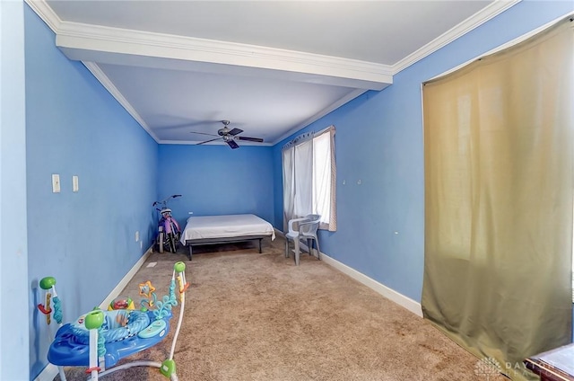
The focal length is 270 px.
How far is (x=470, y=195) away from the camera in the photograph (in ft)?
6.29

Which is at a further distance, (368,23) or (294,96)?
(294,96)

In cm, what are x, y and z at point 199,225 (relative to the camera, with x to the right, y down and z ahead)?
(-156, 63, 479)

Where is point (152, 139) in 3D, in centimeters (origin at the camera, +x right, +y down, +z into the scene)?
(-278, -104, 554)

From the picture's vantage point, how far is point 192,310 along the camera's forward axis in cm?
258

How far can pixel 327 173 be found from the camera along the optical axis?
415cm

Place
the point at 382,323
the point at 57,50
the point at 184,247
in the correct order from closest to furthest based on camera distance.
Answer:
1. the point at 57,50
2. the point at 382,323
3. the point at 184,247

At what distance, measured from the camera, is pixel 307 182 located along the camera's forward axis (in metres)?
4.77

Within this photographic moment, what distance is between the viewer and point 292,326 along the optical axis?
2.26 meters

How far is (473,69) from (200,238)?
4.14 metres

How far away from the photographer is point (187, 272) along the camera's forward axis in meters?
3.77

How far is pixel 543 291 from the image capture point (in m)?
1.50

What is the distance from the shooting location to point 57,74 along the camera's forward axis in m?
1.84

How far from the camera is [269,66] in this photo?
90.0 inches

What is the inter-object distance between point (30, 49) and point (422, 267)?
3169mm

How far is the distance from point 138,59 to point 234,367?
2336mm

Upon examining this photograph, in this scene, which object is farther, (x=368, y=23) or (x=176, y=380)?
(x=368, y=23)

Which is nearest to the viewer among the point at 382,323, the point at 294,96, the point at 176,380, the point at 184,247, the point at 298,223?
the point at 176,380

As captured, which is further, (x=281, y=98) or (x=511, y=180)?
(x=281, y=98)

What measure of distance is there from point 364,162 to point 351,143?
395 mm

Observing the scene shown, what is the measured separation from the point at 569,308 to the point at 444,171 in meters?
1.07

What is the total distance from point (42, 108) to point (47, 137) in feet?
0.59

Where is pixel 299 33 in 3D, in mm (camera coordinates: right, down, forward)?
(91, -1179, 2025)
